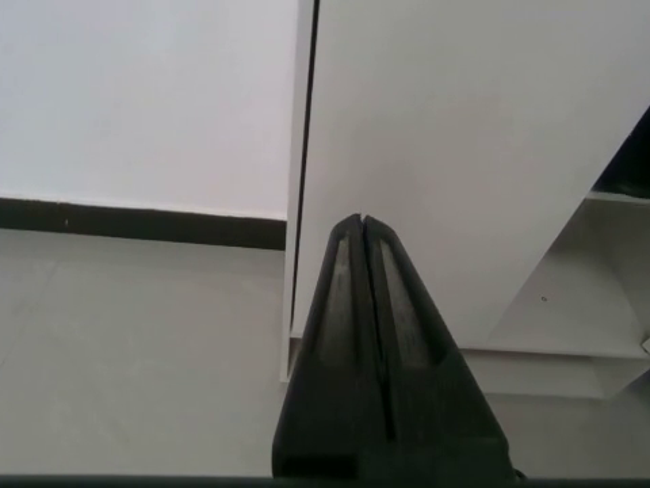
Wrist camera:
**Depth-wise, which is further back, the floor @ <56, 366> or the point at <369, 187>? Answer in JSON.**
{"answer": "floor @ <56, 366>"}

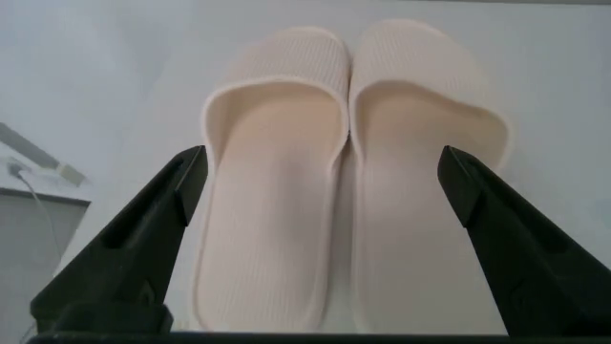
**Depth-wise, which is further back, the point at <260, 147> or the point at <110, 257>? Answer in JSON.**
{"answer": "point at <260, 147>"}

